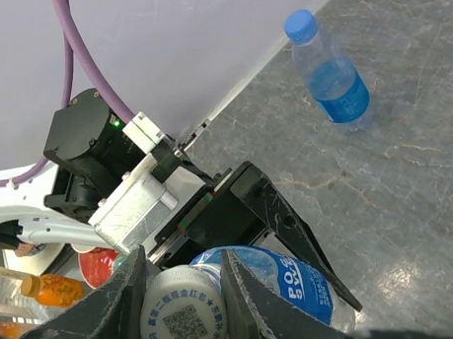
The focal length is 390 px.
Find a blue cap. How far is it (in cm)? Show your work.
Location: (301, 25)
Edges: (291, 16), (312, 37)
Apparent size = sqrt((312 - 291)^2 + (37 - 16)^2) = 30 px
Actual size: about 3.4 cm
Depth = focal length * actual size / apparent size = 390 * 3.4 / 30 = 44.2 cm
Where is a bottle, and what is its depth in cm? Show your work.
Location: (334, 82)
Edges: (305, 83), (349, 59)
Apparent size = sqrt((349 - 305)^2 + (83 - 59)^2) = 50 px
Actual size: about 5.9 cm
Depth = focal length * actual size / apparent size = 390 * 5.9 / 50 = 46.0 cm
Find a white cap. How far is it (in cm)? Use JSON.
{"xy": [183, 318], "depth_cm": 11.2}
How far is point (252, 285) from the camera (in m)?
0.10
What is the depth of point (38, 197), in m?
0.38
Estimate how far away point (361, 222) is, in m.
0.53
